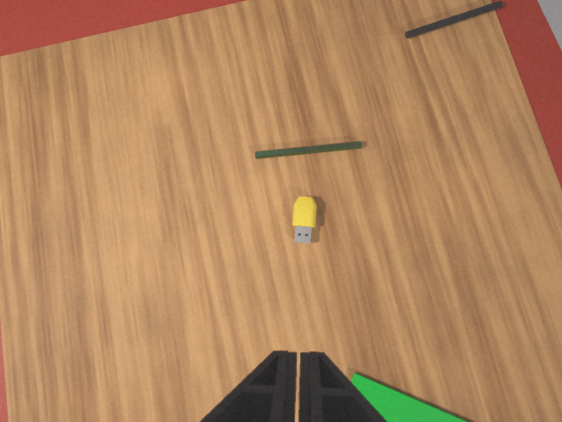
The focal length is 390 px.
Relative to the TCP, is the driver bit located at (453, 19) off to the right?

Yes.

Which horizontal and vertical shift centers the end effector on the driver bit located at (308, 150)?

0.3 cm to the right and 3.3 cm up.

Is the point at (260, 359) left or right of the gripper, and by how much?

3.0 cm to the left.

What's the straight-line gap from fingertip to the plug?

Roughly 19.3 cm.

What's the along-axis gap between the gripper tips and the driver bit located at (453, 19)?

Roughly 25.7 cm.

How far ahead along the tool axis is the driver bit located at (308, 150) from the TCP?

Roughly 21.7 cm.

